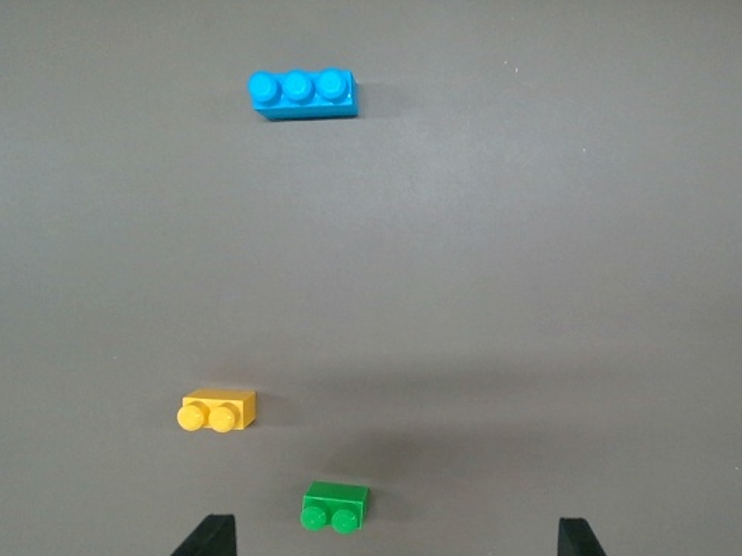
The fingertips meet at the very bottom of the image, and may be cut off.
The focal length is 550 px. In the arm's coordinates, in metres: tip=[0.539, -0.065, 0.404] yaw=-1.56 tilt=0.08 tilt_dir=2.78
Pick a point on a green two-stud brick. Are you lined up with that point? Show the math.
Green two-stud brick: pixel (335, 507)
Where the gripper would land: (436, 318)
Error right in the picture ≈ -0.106 m
Error up in the picture ≈ -0.187 m
Picture right, in the arm's axes = (cos(yaw), sin(yaw)) = (cos(-1.56), sin(-1.56)) = (0.011, -1.000)
Picture up, in the arm's axes = (-sin(yaw), cos(yaw)) = (1.000, 0.011)
Move = error right * picture right + error up * picture up = -0.106 * (0.011, -1.000) + (-0.187) * (1.000, 0.011) = (-0.188, 0.104) m
New position = tip + move = (0.539, -0.065) + (-0.188, 0.104) = (0.351, 0.039) m
Length of the move = sqrt((-0.188)^2 + 0.104^2) = 0.215 m
Lined up (within 0.02 m)? 0.215 >= 0.02, so no
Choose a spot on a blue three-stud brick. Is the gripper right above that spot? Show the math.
Blue three-stud brick: pixel (304, 93)
Where the gripper would land: (436, 318)
Error right in the picture ≈ -0.116 m
Error up in the picture ≈ 0.218 m
Picture right, in the arm's axes = (cos(yaw), sin(yaw)) = (cos(-1.56), sin(-1.56)) = (0.011, -1.000)
Picture up, in the arm's axes = (-sin(yaw), cos(yaw)) = (1.000, 0.011)
Move = error right * picture right + error up * picture up = -0.116 * (0.011, -1.000) + 0.218 * (1.000, 0.011) = (0.217, 0.118) m
New position = tip + move = (0.539, -0.065) + (0.217, 0.118) = (0.756, 0.053) m
Length of the move = sqrt(0.217^2 + 0.118^2) = 0.247 m
Lined up (within 0.02 m)? 0.247 >= 0.02, so no
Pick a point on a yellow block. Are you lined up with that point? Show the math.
Yellow block: pixel (219, 409)
Where the gripper would land: (436, 318)
Error right in the picture ≈ -0.216 m
Error up in the picture ≈ -0.081 m
Picture right, in the arm's axes = (cos(yaw), sin(yaw)) = (cos(-1.56), sin(-1.56)) = (0.011, -1.000)
Picture up, in the arm's axes = (-sin(yaw), cos(yaw)) = (1.000, 0.011)
Move = error right * picture right + error up * picture up = -0.216 * (0.011, -1.000) + (-0.081) * (1.000, 0.011) = (-0.083, 0.215) m
New position = tip + move = (0.539, -0.065) + (-0.083, 0.215) = (0.456, 0.150) m
Length of the move = sqrt((-0.083)^2 + 0.215^2) = 0.230 m
Lined up (within 0.02 m)? 0.230 >= 0.02, so no
